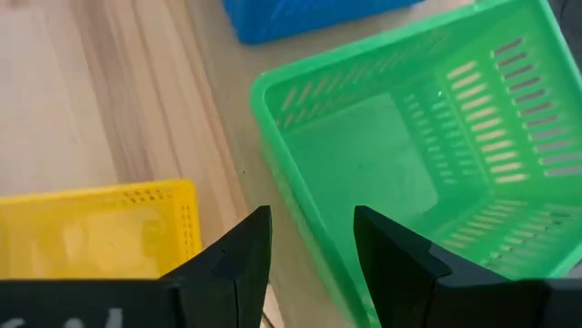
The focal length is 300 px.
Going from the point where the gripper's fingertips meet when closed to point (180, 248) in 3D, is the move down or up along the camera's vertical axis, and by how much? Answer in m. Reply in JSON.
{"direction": "down", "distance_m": 0.054}

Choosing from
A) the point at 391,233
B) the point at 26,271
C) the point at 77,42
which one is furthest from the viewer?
the point at 77,42

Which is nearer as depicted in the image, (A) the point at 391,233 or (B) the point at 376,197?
(A) the point at 391,233

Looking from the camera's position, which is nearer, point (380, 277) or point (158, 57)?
point (380, 277)

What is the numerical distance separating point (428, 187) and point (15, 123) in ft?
1.222

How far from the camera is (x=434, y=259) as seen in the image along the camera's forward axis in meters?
0.067

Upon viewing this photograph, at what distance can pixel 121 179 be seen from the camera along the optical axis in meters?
0.254

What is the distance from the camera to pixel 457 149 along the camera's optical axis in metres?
0.290

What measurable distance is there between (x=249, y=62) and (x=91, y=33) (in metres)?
0.144

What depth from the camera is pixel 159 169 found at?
26.4 cm

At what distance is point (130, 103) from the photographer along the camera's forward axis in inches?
10.45

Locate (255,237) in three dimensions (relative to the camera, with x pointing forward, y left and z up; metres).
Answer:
(0.078, 0.009, -0.019)

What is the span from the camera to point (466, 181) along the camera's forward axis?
290mm

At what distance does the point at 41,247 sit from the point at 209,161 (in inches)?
5.72

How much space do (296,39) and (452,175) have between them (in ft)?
0.717

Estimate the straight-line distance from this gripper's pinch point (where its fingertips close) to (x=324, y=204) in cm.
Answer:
17.1

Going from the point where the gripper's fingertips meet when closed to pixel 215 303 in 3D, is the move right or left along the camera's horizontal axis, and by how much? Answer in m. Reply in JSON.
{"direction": "left", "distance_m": 0.023}

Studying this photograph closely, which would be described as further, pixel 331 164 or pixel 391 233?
pixel 331 164

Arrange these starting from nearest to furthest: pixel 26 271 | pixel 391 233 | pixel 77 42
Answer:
pixel 391 233 < pixel 26 271 < pixel 77 42

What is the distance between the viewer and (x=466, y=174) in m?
0.290

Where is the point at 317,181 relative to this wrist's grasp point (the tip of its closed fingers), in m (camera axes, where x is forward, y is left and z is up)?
(0.170, -0.015, 0.004)

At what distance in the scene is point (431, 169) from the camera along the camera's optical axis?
0.993 feet

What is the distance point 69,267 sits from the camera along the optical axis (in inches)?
9.17

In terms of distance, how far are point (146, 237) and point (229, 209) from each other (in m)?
0.074

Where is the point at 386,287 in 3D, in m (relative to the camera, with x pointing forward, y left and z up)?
(0.080, -0.026, -0.033)

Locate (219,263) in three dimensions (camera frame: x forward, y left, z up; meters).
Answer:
(0.064, 0.015, -0.021)

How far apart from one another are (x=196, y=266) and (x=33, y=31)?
0.306m
